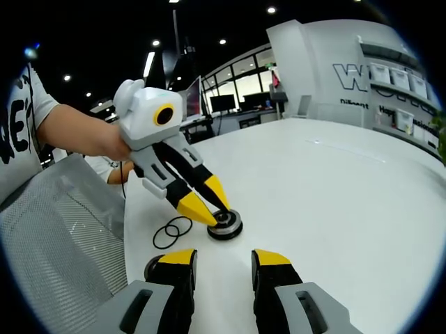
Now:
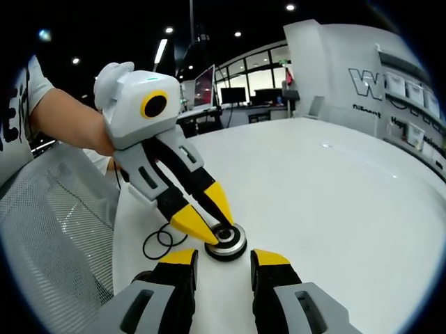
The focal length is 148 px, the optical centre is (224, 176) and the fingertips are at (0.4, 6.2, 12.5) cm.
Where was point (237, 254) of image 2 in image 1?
[233, 233]
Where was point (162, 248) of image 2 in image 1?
[169, 238]
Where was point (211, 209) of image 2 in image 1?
[211, 198]
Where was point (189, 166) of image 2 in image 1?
[192, 163]
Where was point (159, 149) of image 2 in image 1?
[166, 151]
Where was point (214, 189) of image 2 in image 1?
[212, 181]
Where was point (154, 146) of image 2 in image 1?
[162, 149]
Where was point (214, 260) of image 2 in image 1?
[216, 242]
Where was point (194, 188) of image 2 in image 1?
[196, 181]
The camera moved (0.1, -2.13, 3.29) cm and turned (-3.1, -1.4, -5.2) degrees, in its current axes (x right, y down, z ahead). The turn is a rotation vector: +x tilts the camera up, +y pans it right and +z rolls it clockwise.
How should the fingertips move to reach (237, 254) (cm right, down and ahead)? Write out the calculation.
Same point in image 1: (233, 233)
Lens distortion: too large to triangulate
Estimated depth ≈ 12.7 cm
Right of the camera ≈ 1.2 cm
Down from the camera ≈ 7.4 cm
From the fingertips = (right, down, depth) - fingertips = (1.2, 7.4, 12.7) - (0.4, 6.2, 12.5) = (0.8, 1.2, 0.2) cm
Between the fingers? maybe
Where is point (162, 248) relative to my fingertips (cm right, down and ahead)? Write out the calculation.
Same point in image 1: (169, 238)
Lens distortion: too large to triangulate
Estimated depth ≈ 15.1 cm
Right of the camera ≈ -7.5 cm
Down from the camera ≈ 8.5 cm
From the fingertips = (right, down, depth) - fingertips = (-7.5, 8.5, 15.1) - (0.4, 6.2, 12.5) = (-7.9, 2.3, 2.6) cm
Between the fingers? no
